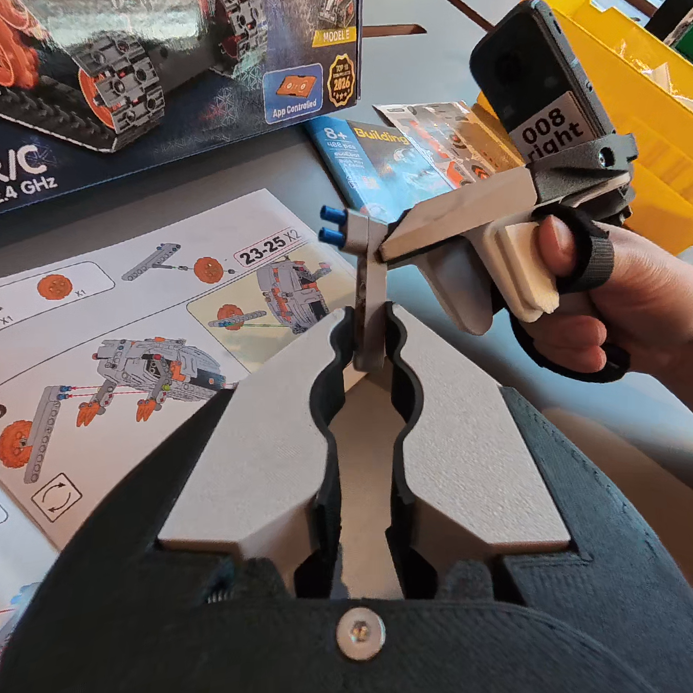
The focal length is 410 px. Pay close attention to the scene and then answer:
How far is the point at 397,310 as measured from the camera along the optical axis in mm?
126

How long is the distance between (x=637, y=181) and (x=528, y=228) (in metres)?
0.323

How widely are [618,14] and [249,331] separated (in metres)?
0.592

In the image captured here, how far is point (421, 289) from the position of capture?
260 mm

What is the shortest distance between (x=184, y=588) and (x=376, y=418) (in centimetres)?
14.6

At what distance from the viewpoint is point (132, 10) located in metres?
0.175

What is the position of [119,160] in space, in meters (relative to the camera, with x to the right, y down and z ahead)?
(-0.103, -0.085, 0.196)

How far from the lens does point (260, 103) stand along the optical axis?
0.241m

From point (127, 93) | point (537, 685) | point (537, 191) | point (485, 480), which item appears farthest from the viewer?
point (127, 93)

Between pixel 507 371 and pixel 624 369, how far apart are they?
62 millimetres

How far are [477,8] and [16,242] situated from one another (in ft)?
2.590

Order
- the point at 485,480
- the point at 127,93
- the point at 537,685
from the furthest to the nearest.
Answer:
1. the point at 127,93
2. the point at 485,480
3. the point at 537,685

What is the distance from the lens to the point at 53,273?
182 mm

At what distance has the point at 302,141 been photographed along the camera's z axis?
301 mm

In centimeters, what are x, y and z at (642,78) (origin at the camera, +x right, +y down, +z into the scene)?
(25.5, -23.0, 33.6)

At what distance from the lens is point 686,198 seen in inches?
14.12

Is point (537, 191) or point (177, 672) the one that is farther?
point (537, 191)

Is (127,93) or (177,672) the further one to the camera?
(127,93)

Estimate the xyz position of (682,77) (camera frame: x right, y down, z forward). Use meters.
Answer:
(0.391, -0.312, 0.451)

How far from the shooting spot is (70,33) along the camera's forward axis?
16.3cm

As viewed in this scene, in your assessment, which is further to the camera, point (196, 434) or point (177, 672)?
point (196, 434)

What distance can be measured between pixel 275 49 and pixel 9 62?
12.9 cm

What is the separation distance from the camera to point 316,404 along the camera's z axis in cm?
9.4
